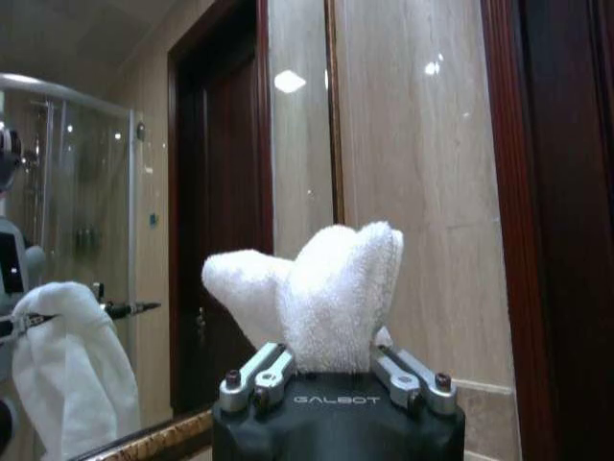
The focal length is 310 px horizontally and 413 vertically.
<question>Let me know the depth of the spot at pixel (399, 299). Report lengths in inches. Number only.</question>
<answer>33</answer>
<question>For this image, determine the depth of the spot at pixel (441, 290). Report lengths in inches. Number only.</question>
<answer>31</answer>
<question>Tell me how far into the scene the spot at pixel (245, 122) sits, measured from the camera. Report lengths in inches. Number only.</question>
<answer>54</answer>
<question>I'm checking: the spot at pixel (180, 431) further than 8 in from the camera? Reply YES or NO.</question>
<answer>YES</answer>
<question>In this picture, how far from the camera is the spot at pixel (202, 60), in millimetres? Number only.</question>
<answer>1613</answer>
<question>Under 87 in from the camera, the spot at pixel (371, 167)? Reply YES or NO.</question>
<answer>YES</answer>
